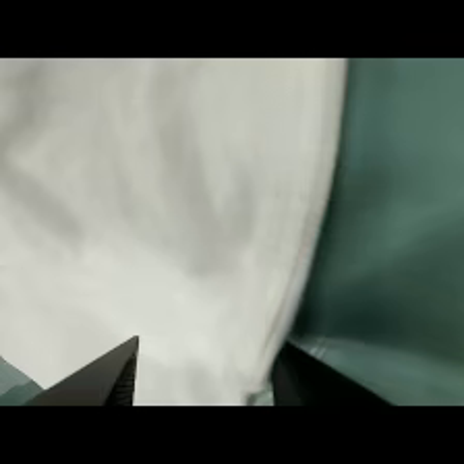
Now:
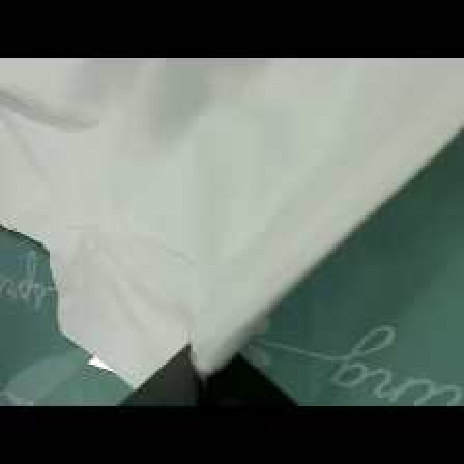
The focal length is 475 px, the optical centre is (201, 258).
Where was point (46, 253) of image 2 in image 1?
out of view
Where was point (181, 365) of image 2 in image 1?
on the gripper
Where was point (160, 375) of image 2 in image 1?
on the gripper
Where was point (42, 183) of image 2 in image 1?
out of view
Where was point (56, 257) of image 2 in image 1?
out of view
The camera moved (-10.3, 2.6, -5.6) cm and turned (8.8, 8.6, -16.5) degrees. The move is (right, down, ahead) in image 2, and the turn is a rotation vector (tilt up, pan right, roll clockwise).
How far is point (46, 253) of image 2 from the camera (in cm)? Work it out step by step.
Match in image 1: out of view, so can't triangulate
Depth by eye ≈ 34.4 cm
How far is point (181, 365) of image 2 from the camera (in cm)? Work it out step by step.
Match in image 1: it moves with the camera, so can't triangulate
Depth by eye ≈ 16.2 cm
